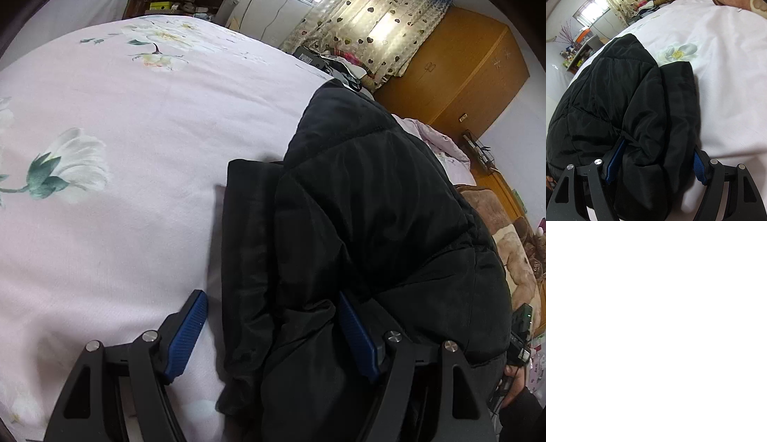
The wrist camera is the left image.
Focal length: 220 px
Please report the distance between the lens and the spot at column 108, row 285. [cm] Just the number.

7.3

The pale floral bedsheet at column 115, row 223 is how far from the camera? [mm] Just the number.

88

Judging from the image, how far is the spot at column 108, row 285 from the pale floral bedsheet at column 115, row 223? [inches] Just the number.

1.3

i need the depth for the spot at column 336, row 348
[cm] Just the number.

7.7

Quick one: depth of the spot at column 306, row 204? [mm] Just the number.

90

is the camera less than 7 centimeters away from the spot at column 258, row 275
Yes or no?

no

